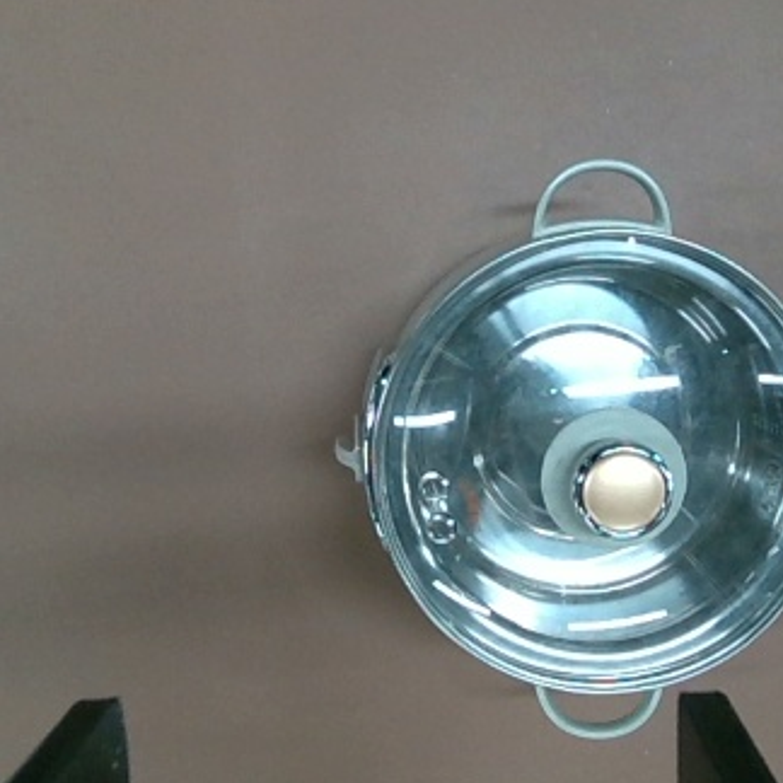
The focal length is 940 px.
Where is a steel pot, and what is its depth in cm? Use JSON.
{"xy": [595, 445], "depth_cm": 43.7}
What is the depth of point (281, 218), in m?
0.59
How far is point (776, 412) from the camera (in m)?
0.51
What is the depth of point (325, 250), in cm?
59.7
